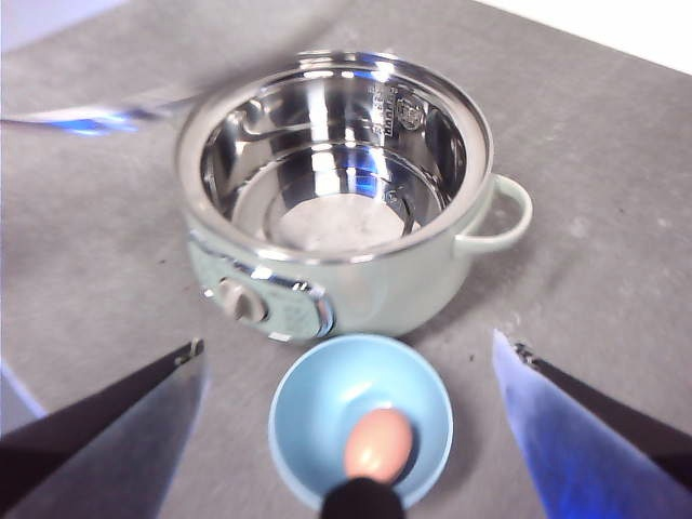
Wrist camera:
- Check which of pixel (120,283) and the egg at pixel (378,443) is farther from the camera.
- Pixel (120,283)
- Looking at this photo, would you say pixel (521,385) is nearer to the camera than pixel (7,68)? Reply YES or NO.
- YES
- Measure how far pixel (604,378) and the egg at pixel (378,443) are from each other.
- 7.7 inches
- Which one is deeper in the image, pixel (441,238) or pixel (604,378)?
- Pixel (604,378)
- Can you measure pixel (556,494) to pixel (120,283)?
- 17.0 inches
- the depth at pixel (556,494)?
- 4.1 inches
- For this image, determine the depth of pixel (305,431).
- 13.6 inches
